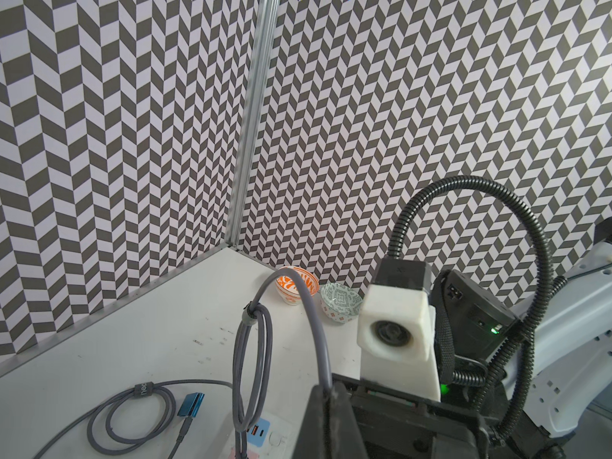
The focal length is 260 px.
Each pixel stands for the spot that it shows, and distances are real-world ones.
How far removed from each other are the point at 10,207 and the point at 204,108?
0.35 meters

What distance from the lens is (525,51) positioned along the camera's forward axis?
0.49 meters

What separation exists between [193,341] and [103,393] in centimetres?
14.3

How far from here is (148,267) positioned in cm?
57.3

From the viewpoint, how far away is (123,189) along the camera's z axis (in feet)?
1.51

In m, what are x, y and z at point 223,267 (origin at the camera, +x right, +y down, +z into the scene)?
(-0.227, 0.104, 0.725)

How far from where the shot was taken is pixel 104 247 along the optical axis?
0.46 m

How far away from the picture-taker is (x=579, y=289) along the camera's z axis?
241 millimetres

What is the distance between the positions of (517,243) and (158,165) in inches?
31.41

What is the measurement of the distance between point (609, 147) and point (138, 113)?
0.86 metres

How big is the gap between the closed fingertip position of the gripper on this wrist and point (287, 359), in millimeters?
460

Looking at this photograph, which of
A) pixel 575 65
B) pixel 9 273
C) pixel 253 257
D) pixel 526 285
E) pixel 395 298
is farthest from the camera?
pixel 253 257

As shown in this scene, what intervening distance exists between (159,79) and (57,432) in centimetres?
49.5

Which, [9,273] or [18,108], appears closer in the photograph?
[18,108]

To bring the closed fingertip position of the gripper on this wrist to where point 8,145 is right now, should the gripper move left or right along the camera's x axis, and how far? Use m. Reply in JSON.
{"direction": "left", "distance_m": 0.341}

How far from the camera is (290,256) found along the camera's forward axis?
787 millimetres

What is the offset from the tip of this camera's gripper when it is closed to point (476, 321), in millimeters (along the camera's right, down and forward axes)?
(131, 11, 103)

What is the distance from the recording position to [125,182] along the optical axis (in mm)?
458

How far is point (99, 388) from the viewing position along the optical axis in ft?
1.24

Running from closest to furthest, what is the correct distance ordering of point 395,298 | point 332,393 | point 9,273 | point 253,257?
1. point 332,393
2. point 395,298
3. point 9,273
4. point 253,257

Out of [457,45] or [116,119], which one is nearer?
[116,119]

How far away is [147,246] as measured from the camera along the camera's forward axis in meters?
0.55

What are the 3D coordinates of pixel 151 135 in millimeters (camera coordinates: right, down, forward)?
(-270, -152, 474)

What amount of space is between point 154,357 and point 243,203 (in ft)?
1.47

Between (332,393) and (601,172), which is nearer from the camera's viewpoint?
(332,393)

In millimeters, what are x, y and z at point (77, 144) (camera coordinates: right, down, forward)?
(-314, -107, 375)

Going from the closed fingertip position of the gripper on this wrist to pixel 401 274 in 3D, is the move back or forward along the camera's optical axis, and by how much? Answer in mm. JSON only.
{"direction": "forward", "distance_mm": 40}
